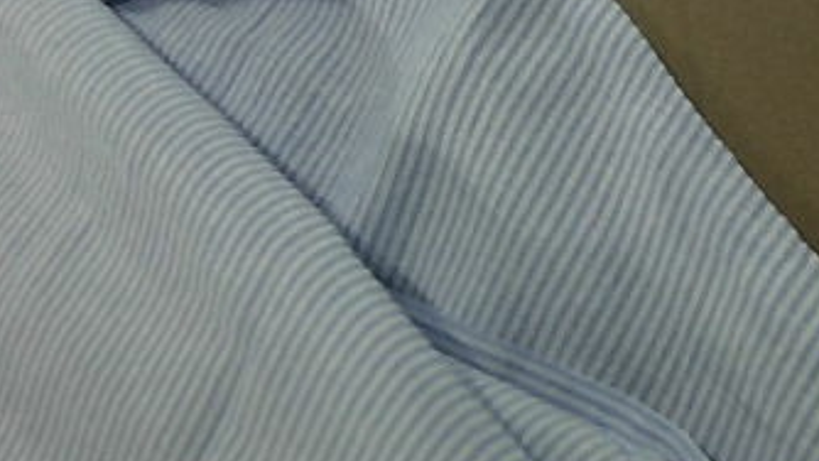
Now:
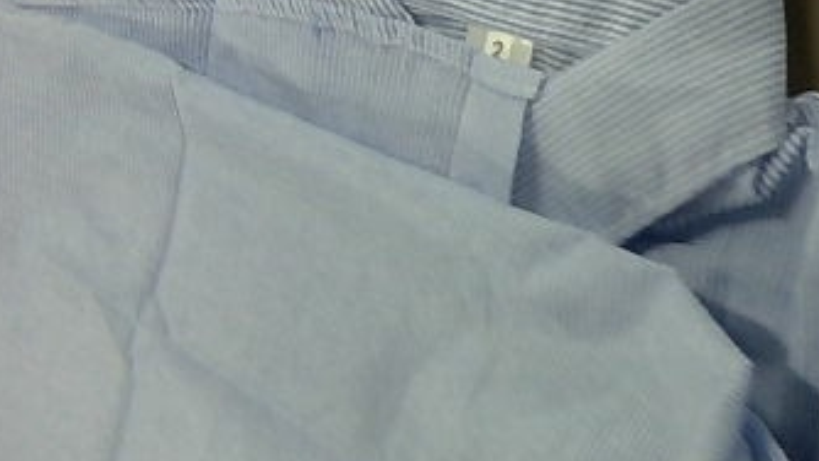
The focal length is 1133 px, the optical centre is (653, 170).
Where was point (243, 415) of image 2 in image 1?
out of view
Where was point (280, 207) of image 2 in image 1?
out of view
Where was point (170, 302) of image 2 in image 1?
out of view
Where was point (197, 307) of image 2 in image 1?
out of view
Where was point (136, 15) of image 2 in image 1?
out of view
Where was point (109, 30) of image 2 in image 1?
out of view
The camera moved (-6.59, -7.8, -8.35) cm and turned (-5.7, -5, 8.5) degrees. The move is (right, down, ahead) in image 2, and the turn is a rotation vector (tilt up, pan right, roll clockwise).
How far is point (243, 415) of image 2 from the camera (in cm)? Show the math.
Match in image 1: out of view, so can't triangulate
Estimated depth ≈ 34.9 cm
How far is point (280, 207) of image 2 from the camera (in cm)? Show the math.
Match in image 1: out of view, so can't triangulate
Estimated depth ≈ 34.0 cm
